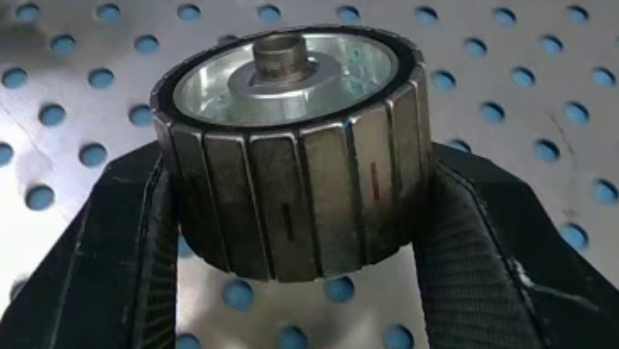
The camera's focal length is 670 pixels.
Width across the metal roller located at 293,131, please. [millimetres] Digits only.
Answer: 33
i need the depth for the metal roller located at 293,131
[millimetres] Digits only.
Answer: 76
